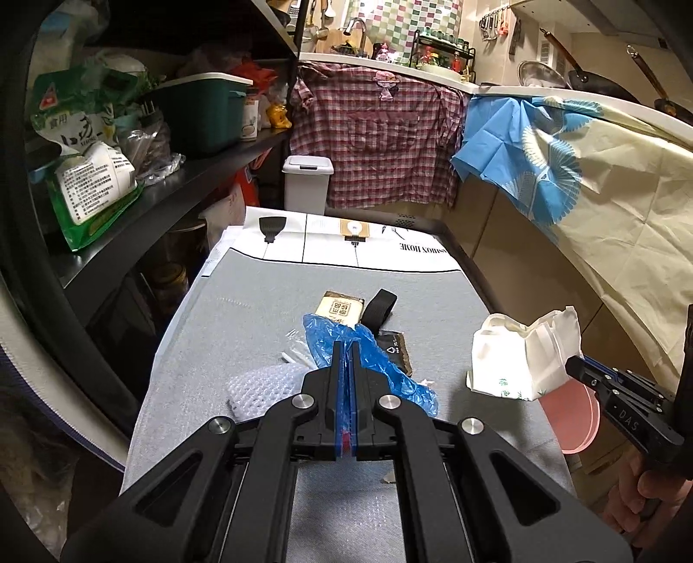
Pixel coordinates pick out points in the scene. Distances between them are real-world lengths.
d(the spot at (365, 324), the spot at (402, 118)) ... 41.4 inches
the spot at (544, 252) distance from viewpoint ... 24.0 inches
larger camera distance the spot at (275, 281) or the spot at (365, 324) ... The spot at (275, 281)
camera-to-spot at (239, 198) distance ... 26.5 inches
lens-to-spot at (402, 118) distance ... 39.3 inches
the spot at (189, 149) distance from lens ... 15.0 inches
